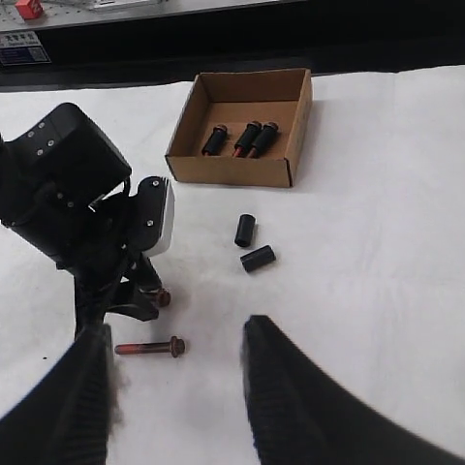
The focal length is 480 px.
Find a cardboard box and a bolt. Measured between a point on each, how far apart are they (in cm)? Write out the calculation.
Cardboard box: pixel (230, 99), depth ~ 65.9 cm
Bolt: pixel (176, 346), depth ~ 46.4 cm
Difference in the image plane ~ 29.7 cm
Depth difference = 65.9 - 46.4 = 19.5 cm
Total distance = sqrt(difference in the image plane**2 + depth difference**2) = sqrt(29.7**2 + 19.5**2) = 35.5 cm
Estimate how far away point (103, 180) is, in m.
0.37
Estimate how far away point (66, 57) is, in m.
0.89
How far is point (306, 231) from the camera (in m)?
0.51
